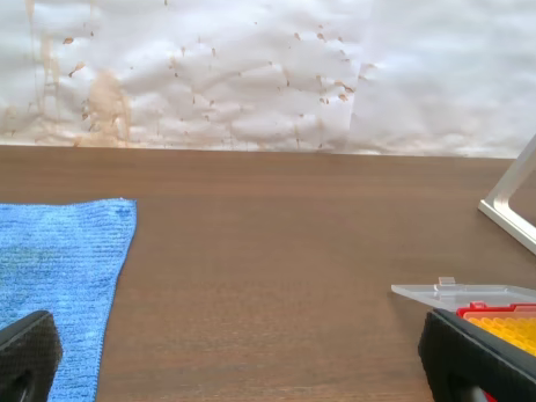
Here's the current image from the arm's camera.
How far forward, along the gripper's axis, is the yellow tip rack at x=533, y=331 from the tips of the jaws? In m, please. 0.155 m
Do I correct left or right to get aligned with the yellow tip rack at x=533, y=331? Right
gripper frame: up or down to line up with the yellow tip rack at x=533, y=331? Down
